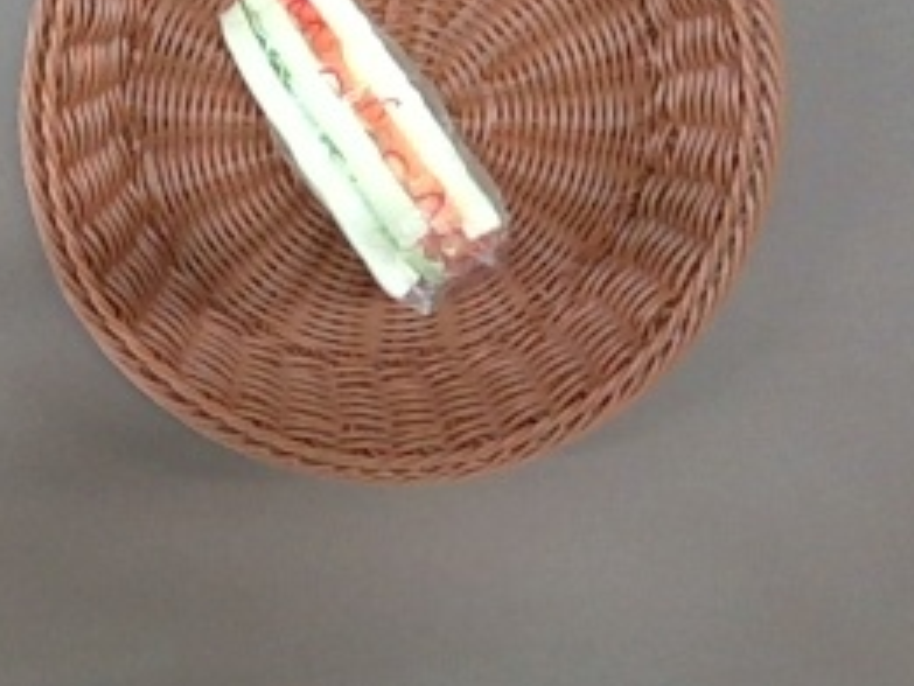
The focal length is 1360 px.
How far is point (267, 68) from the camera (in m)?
0.518
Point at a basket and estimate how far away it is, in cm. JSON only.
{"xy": [166, 323], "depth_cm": 56.7}
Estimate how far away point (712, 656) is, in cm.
64.9
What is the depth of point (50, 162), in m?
0.526
